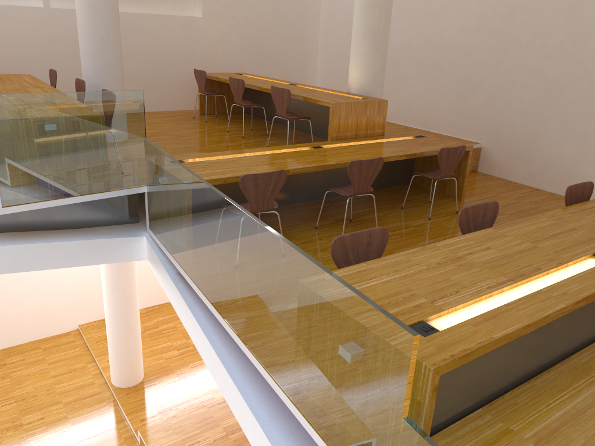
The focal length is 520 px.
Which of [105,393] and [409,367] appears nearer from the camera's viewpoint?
[409,367]

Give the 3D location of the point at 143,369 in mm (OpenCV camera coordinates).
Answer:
(-2164, 2066, 7255)

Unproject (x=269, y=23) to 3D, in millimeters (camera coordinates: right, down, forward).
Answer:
(-463, -3278, 8462)

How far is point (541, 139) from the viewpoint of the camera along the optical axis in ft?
19.9

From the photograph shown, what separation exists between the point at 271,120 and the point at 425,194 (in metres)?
2.76

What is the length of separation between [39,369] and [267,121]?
477 centimetres

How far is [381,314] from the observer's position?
1735mm

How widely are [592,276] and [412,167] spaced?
3.66m

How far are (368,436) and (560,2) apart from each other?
5.56 metres

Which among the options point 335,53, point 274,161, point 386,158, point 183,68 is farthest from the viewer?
point 335,53

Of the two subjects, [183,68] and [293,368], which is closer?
[293,368]

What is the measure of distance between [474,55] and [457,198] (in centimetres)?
220

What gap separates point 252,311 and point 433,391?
1162 millimetres

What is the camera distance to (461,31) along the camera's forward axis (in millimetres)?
6699

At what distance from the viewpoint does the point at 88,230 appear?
14.0ft

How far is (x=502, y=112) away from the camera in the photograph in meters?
6.41

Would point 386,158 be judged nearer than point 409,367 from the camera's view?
No

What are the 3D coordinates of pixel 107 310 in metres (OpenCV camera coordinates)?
(-2.39, 1.11, 6.50)

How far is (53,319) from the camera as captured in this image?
7960 millimetres

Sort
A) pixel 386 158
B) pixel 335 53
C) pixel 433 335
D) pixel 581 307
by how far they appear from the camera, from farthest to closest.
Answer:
1. pixel 335 53
2. pixel 386 158
3. pixel 581 307
4. pixel 433 335

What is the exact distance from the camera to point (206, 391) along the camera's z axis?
689 centimetres

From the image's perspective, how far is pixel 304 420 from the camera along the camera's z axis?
2340mm

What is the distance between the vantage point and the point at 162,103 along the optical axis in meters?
7.87
